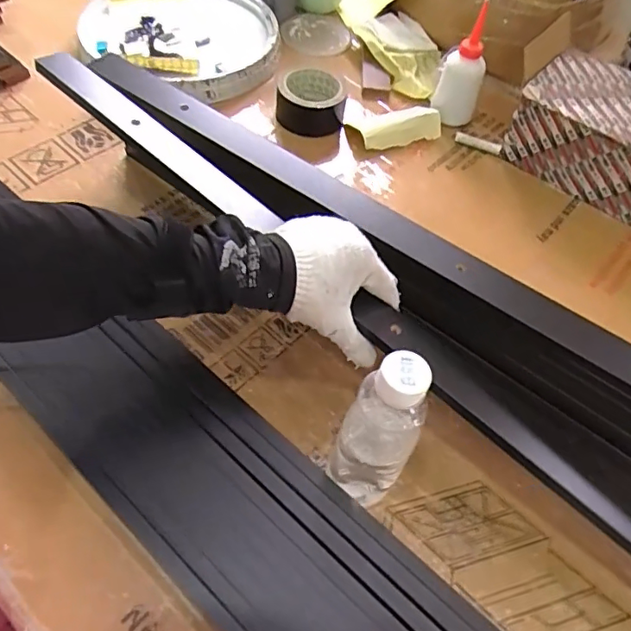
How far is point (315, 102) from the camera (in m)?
0.73
